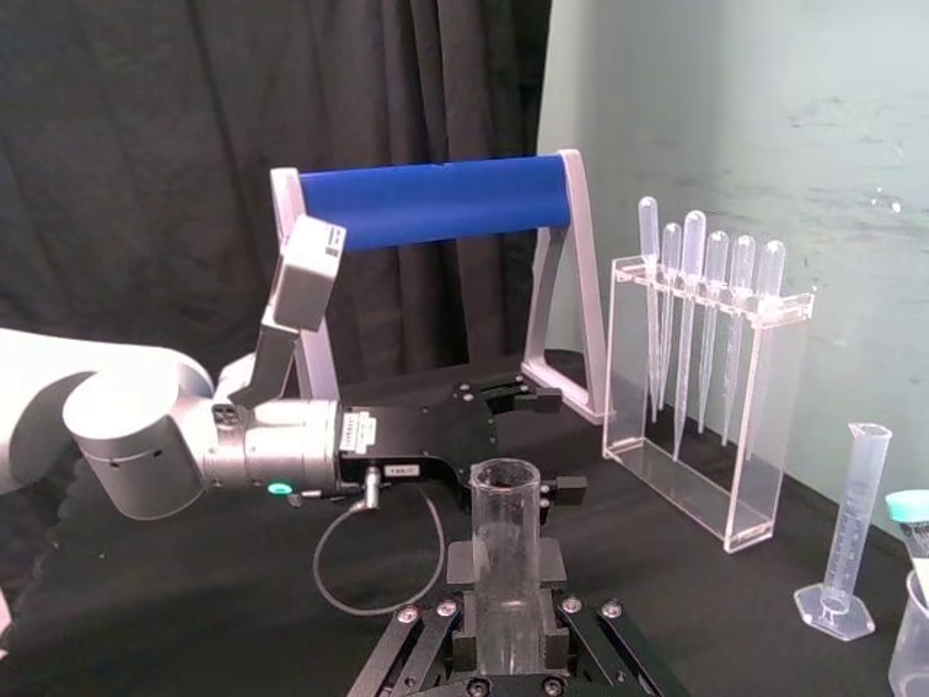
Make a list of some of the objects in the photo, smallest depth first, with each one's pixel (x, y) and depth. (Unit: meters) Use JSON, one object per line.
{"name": "clear graduated cylinder", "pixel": [871, 442], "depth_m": 0.313}
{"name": "clear plastic pipette", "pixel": [831, 606], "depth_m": 0.357}
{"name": "clear plastic pipette", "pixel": [772, 256], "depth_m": 0.360}
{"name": "clear plastic pipette", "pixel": [717, 244], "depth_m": 0.403}
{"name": "clear acrylic rack", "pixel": [732, 491], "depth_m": 0.406}
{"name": "clear plastic pipette", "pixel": [694, 225], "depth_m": 0.418}
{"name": "clear plastic pipette", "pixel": [672, 233], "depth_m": 0.440}
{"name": "clear plastic pipette", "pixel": [648, 208], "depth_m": 0.452}
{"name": "blue and white stand", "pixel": [395, 205], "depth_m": 0.504}
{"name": "black curtain", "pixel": [141, 140], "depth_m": 1.028}

